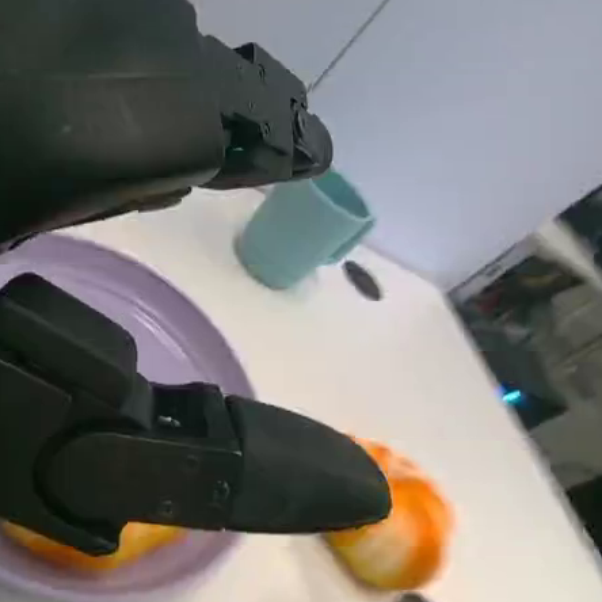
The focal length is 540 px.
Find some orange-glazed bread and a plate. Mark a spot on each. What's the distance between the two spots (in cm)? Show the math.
Orange-glazed bread: pixel (395, 552), depth ≈ 29.6 cm
Plate: pixel (181, 347), depth ≈ 34.3 cm
Difference across the image ≈ 16.6 cm
Depth difference = 34.3 − 29.6 = 4.7 cm
Straight-line distance = √(difference across the image² + depth difference²) = √(16.6² + 4.7²) = 17.3 cm
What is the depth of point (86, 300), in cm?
32.2
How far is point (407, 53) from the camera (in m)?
0.470
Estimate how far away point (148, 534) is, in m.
0.242
